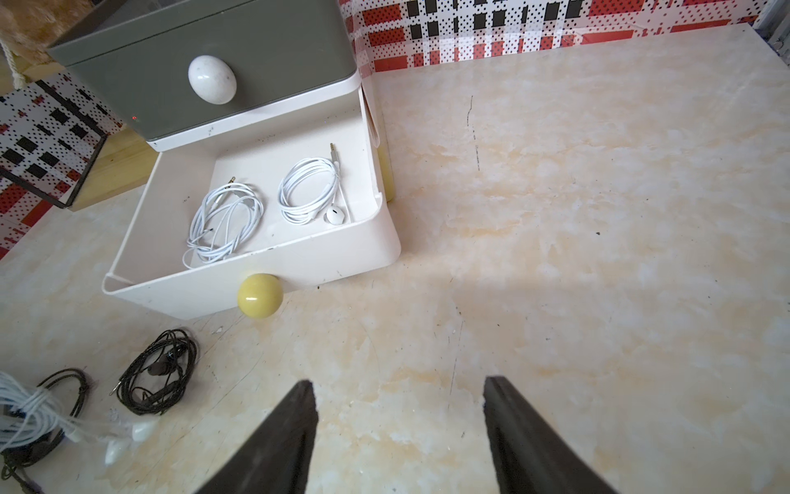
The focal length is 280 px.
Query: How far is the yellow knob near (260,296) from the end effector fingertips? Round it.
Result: 13cm
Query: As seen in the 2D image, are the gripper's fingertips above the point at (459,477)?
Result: yes
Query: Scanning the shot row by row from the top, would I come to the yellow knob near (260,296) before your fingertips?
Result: yes
